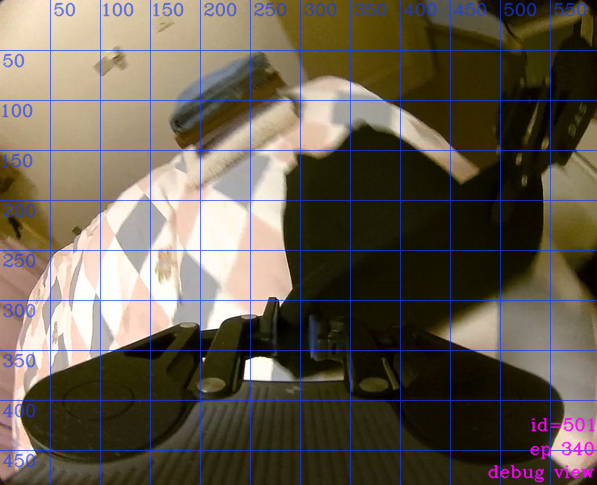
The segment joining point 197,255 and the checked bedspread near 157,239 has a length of 5.8 in.
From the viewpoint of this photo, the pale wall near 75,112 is 44.8 in away.
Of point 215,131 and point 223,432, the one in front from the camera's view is point 223,432.
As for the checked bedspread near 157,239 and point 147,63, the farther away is point 147,63.
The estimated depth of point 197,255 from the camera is 18.3 in.
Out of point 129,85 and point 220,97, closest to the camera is point 220,97.
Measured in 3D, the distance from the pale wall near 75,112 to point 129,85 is 15.2 in.
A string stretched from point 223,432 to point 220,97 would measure 22.5 in.
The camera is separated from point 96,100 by 45.4 in.
